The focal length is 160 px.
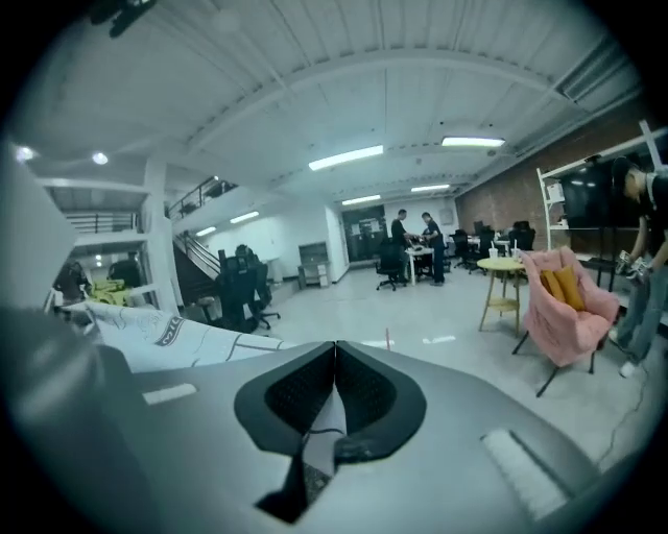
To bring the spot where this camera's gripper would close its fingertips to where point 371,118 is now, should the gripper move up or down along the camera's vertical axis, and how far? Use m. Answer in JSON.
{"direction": "up", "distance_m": 2.217}

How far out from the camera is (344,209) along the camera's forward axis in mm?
5185

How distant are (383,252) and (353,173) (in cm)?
204.8

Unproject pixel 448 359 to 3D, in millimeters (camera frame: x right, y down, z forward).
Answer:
(903, 767, 986)

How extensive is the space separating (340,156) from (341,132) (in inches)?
15.34

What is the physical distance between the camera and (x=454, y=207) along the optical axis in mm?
4381

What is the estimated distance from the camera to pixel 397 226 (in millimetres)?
3535

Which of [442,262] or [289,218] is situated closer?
[442,262]

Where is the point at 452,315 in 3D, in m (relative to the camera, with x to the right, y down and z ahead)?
(1.408, 0.626, 1.591)

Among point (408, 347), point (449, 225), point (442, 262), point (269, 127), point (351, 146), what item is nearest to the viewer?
point (408, 347)

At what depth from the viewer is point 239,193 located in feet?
10.079

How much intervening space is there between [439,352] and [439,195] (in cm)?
519.8

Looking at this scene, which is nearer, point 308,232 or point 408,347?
point 408,347

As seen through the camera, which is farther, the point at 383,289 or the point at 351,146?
the point at 383,289

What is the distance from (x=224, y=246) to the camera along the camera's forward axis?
4.840 m

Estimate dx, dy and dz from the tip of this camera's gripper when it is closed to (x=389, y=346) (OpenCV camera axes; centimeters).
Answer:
(56.0, 79.3, 133.7)

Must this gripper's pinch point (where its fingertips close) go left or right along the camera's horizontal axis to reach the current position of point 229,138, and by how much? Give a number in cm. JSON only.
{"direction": "left", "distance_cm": 143.1}

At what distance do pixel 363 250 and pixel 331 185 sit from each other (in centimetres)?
233.2

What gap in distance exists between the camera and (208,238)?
4.903 meters

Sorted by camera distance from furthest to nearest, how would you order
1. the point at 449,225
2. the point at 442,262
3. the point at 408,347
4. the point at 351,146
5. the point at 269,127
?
the point at 449,225 → the point at 442,262 → the point at 351,146 → the point at 269,127 → the point at 408,347

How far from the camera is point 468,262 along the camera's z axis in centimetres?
354.6

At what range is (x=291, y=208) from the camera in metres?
4.557

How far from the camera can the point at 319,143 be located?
2.244 metres

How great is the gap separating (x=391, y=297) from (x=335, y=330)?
1246 mm

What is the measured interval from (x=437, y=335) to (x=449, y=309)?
0.611 m

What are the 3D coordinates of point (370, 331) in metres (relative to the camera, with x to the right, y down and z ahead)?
(0.435, 0.849, 1.861)

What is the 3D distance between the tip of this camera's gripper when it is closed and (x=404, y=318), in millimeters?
2131
